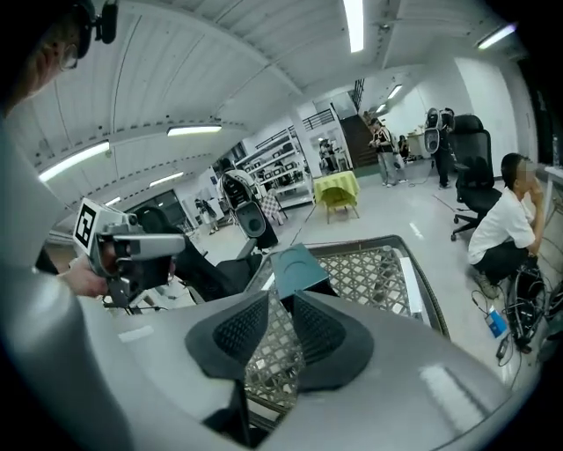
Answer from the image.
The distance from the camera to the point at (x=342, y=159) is 4.68 m.
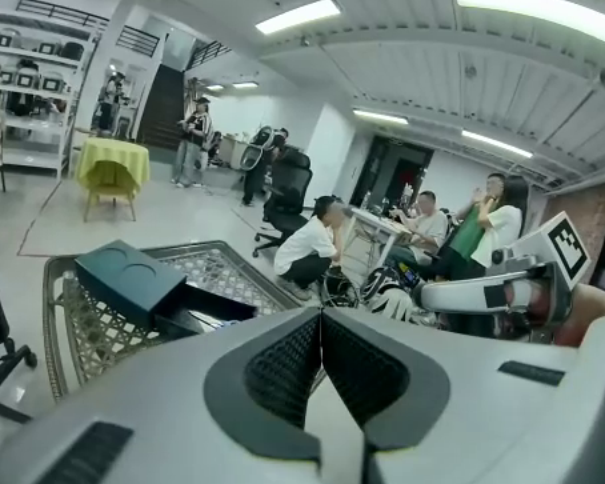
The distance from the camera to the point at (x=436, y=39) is 1.07 m.
